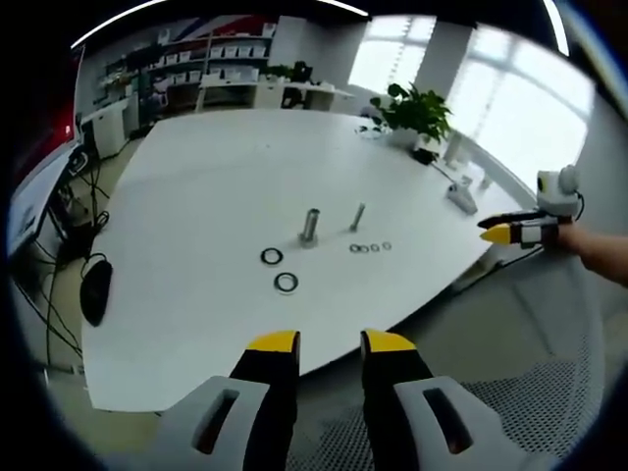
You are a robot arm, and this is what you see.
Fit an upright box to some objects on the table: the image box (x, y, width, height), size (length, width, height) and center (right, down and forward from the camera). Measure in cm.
1. large metal bolt: [298, 208, 22, 40], [3.0, 1.8, 6.5], [-0.8, -1.2, 33.2] cm

